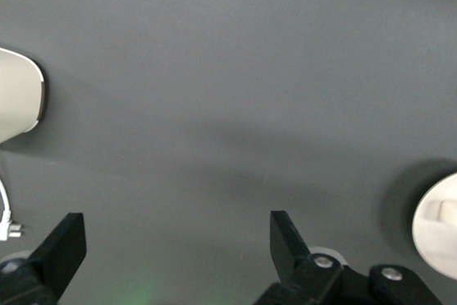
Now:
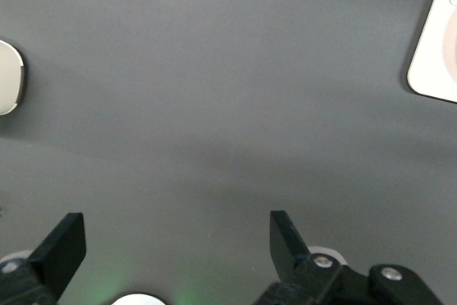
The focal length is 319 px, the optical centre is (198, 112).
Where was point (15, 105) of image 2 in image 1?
[37, 122]
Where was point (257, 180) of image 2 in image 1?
[294, 201]
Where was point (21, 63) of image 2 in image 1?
[42, 79]
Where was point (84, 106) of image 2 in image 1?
[108, 122]
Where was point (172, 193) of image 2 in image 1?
[202, 213]
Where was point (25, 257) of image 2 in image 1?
on the gripper
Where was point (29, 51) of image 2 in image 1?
[49, 64]
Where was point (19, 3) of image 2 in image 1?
[37, 13]
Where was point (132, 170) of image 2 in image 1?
[160, 189]
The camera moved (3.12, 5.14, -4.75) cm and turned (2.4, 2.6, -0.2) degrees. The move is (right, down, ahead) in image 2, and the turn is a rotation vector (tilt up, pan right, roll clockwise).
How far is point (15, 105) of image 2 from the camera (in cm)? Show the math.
Same point in image 1: (37, 122)
Lens distortion: small
Corrected for the turn = (37, 122) rotated by (-2.4, -2.6, 0.2) degrees = (18, 135)
Parallax in y = 135 − 105 = 30 px
Pixels from centre = 135 − 112 = 23 px
Depth = (focal length × move down − pixels from centre × move ahead) ÷ parallax = (319 × 5.14 − 23 × (-4.75)) ÷ 30 = (1639.66 − (-109.25)) ÷ 30 = 1748.91 ÷ 30 = 58.3 cm
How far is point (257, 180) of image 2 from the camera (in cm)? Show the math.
Same point in image 1: (294, 201)
Lens distortion: small
Corrected for the turn = (294, 201) rotated by (-2.4, -2.6, 0.2) degrees = (279, 215)
Parallax in y = 215 − 180 = 35 px
Pixels from centre = 215 − 112 = 103 px
Depth = (focal length × move down − pixels from centre × move ahead) ÷ parallax = (319 × 5.14 − 103 × (-4.75)) ÷ 35 = (1639.66 − (-489.25)) ÷ 35 = 2128.91 ÷ 35 = 60.8 cm
